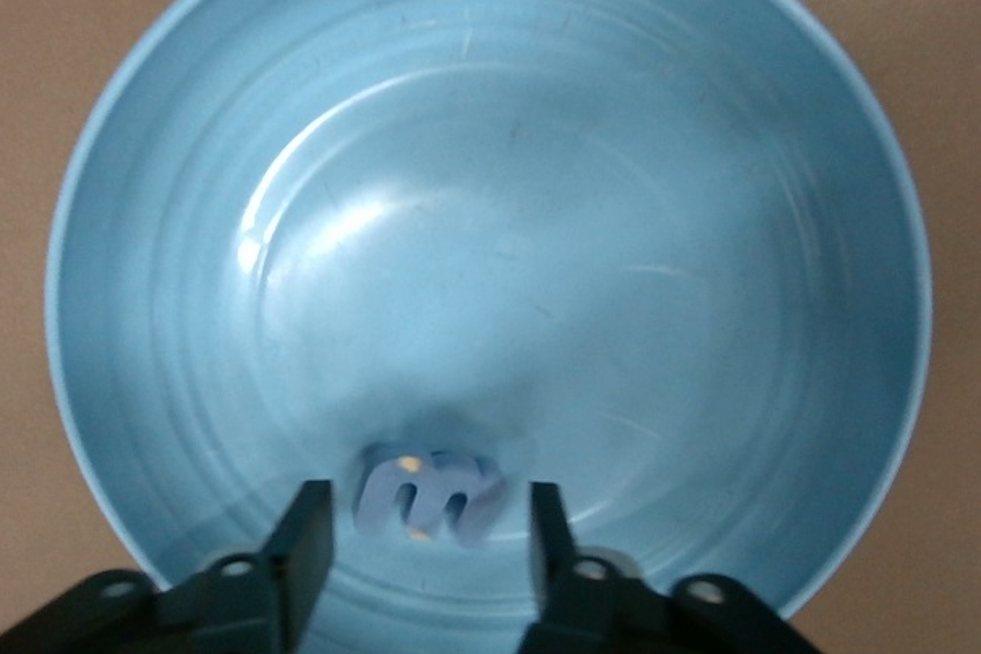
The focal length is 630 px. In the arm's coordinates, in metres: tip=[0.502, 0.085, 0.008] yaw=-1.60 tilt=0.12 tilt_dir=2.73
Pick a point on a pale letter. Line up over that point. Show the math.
Pale letter: at (424, 492)
Spot straight below the gripper: (431, 525)
Gap right in the image: about -0.001 m
Gap up in the image: about 0.011 m
Image right, in the arm's axes = (cos(yaw), sin(yaw)) = (cos(-1.60), sin(-1.60)) = (-0.029, -1.000)
Image up, in the arm's axes = (-sin(yaw), cos(yaw)) = (1.000, -0.029)
Move = gap right * image right + gap up * image up = -0.001 * (-0.029, -1.000) + 0.011 * (1.000, -0.029) = (0.011, 0.001) m
New position = tip + move = (0.502, 0.085) + (0.011, 0.001) = (0.513, 0.086) m
Length of the move = sqrt(0.011^2 + 0.001^2) = 0.011 m
Already lined up (within 0.02 m)? 0.011 < 0.02, so yes
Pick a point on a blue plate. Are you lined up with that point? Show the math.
Blue plate: at (674, 227)
Spot straight below the gripper: (431, 525)
Gap right in the image: about 0.063 m
Gap up in the image: about 0.080 m
Image right, in the arm's axes = (cos(yaw), sin(yaw)) = (cos(-1.60), sin(-1.60)) = (-0.029, -1.000)
Image up, in the arm's axes = (-sin(yaw), cos(yaw)) = (1.000, -0.029)
Move = gap right * image right + gap up * image up = 0.063 * (-0.029, -1.000) + 0.080 * (1.000, -0.029) = (0.078, -0.065) m
New position = tip + move = (0.502, 0.085) + (0.078, -0.065) = (0.580, 0.020) m
Length of the move = sqrt(0.078^2 + (-0.065)^2) = 0.102 m
Lined up (within 0.02 m)? 0.102 >= 0.02, so no
